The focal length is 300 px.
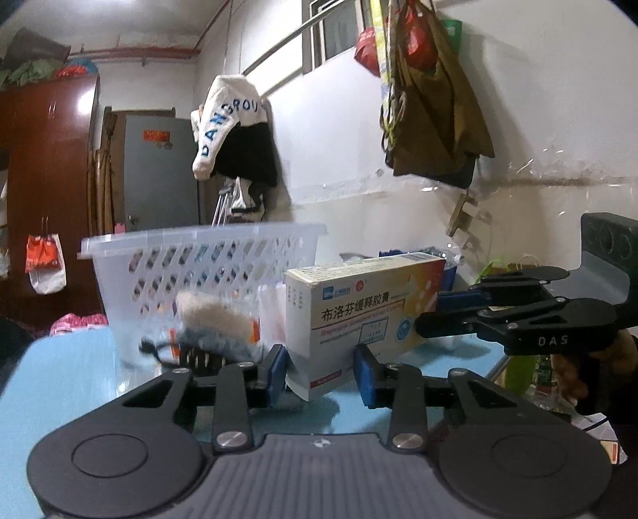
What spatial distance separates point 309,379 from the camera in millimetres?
141

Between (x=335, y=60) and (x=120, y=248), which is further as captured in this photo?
(x=335, y=60)

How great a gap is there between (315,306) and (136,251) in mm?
187

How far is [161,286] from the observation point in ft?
0.814

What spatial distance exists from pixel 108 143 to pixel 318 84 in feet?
7.336

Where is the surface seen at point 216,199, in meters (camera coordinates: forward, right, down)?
(2.475, -0.918, -0.754)

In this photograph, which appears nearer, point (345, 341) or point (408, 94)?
point (345, 341)

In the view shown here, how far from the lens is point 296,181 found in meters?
1.418

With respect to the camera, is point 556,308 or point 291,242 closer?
point 556,308

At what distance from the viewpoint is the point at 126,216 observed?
7.155 feet

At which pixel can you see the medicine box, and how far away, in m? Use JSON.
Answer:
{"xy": [365, 315], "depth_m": 0.152}

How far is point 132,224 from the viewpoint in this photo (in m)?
2.243

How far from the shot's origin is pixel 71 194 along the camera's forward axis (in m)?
1.614

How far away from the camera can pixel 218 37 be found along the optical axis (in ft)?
6.307

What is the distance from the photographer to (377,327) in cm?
16.0

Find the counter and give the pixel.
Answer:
(67, 371)

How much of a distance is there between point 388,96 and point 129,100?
290.6cm

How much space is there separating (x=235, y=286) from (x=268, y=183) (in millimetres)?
1328

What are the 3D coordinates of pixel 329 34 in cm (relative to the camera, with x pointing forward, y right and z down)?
(115.1, 5.4, -130.5)
